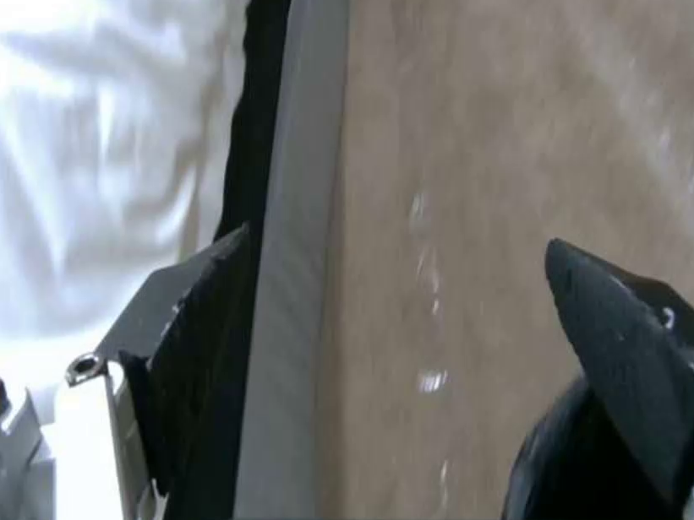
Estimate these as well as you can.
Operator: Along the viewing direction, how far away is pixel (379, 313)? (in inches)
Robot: In camera coordinates, pixel (379, 313) has a depth of 26.8 in.
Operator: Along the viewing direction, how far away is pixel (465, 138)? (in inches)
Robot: In camera coordinates, pixel (465, 138) has a depth of 28.6 in.
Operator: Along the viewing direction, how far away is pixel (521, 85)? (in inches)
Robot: In camera coordinates, pixel (521, 85) has a depth of 27.7 in.
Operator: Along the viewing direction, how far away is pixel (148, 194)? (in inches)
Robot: In camera coordinates, pixel (148, 194) has a depth of 15.9 in.
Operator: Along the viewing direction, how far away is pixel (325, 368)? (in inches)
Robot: In camera coordinates, pixel (325, 368) has a depth of 27.2 in.
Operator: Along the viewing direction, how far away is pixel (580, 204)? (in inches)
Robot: In camera coordinates, pixel (580, 204) has a depth of 22.3 in.
